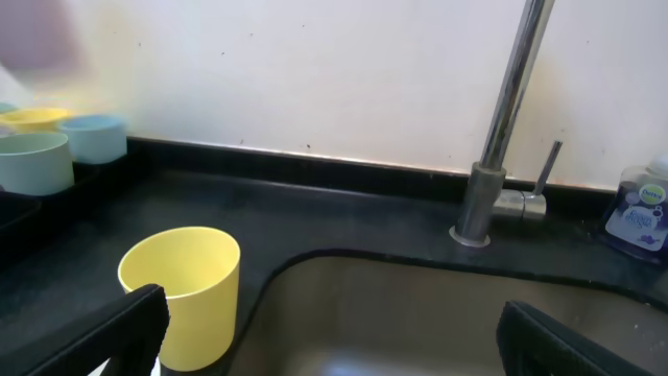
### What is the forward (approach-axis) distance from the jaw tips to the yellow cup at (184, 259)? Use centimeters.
approx. 14.3 centimeters

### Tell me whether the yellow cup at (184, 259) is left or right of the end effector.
left

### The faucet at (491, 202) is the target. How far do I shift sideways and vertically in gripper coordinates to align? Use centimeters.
right: 17.2 centimeters; down: 11.5 centimeters

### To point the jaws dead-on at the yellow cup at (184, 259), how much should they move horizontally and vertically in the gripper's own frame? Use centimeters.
left: 12.2 centimeters; down: 10.1 centimeters

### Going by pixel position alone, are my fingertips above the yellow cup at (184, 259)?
no

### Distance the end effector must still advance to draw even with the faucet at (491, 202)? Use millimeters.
approx. 263 millimeters

